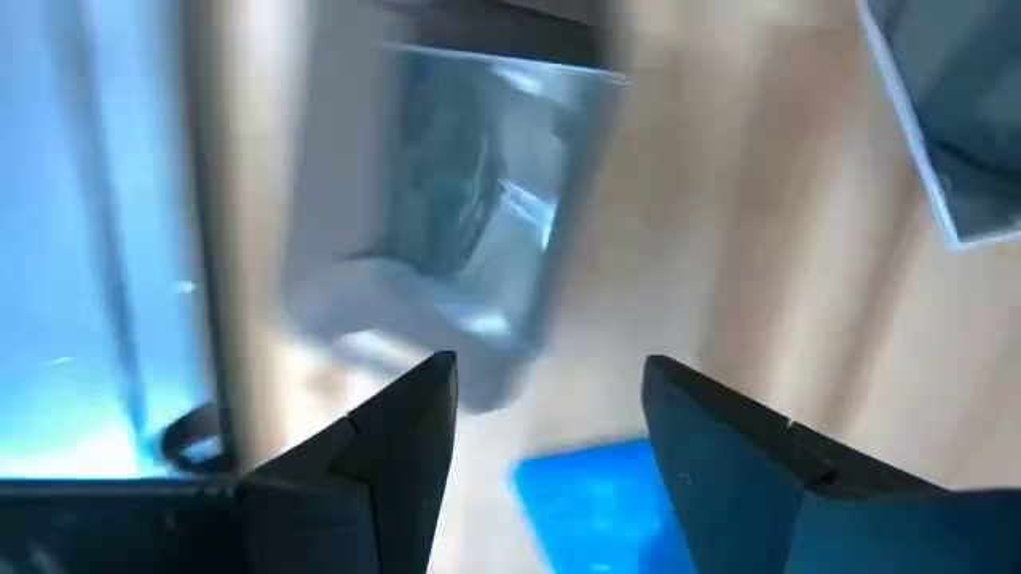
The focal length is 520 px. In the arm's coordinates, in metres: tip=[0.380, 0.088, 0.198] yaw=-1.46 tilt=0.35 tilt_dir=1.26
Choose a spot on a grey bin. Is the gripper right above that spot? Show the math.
Grey bin: at (463, 90)
Spot straight below the gripper: (640, 261)
Offset right in the picture ~ -0.098 m
Offset up in the picture ~ 0.091 m
Picture right, in the arm's axes = (cos(yaw), sin(yaw)) = (cos(-1.46), sin(-1.46)) = (0.111, -0.994)
Picture up, in the arm's axes = (-sin(yaw), cos(yaw)) = (0.994, 0.111)
Move = offset right * picture right + offset up * picture up = -0.098 * (0.111, -0.994) + 0.091 * (0.994, 0.111) = (0.080, 0.108) m
Target = tip + move = (0.380, 0.088) + (0.080, 0.108) = (0.460, 0.196) m
Length of the move = sqrt(0.080**2 + 0.108**2) = 0.134 m
Lined up (within 0.02 m)? 0.134 >= 0.02, so no
